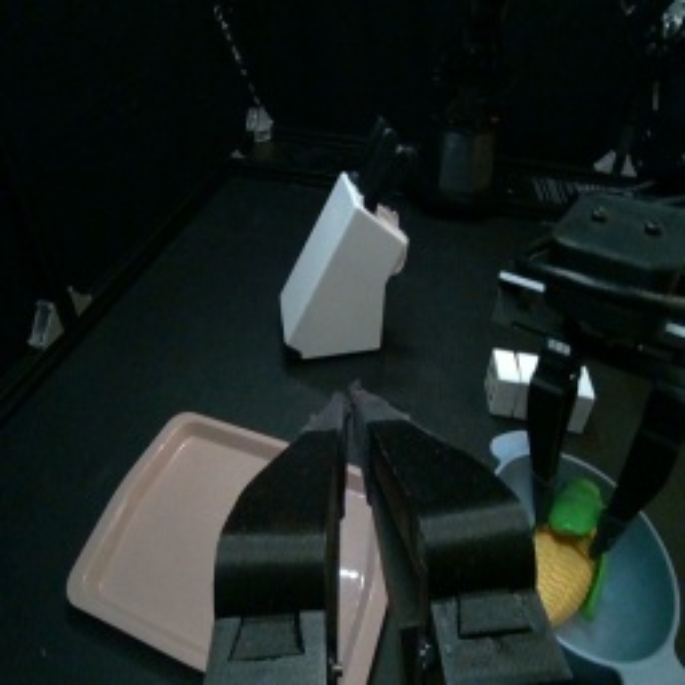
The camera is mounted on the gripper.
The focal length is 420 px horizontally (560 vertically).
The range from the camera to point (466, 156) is 68 cm.
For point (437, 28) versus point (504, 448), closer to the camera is point (504, 448).
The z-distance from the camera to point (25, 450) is 41 cm.
